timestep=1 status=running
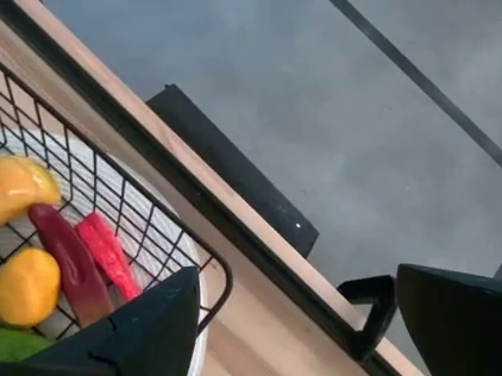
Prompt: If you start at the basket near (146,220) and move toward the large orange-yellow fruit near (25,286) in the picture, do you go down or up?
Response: down

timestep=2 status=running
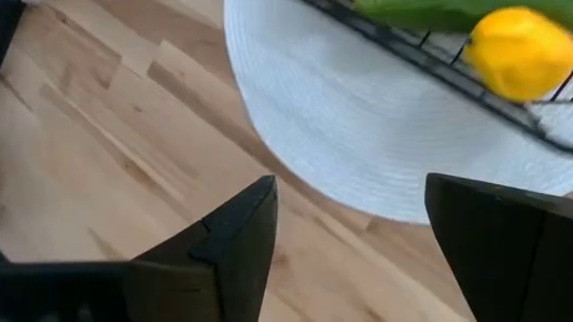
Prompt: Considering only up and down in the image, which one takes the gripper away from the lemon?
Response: down

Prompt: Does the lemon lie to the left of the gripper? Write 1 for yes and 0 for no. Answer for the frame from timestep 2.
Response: 0

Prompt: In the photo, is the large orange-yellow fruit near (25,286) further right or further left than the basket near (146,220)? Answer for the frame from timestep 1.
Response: left

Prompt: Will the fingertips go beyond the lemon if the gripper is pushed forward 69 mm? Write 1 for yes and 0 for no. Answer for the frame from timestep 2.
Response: 0

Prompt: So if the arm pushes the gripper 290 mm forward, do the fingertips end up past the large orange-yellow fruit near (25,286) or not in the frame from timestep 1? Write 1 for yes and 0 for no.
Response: 1

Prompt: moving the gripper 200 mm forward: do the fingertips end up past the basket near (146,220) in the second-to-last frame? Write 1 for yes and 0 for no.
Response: 0

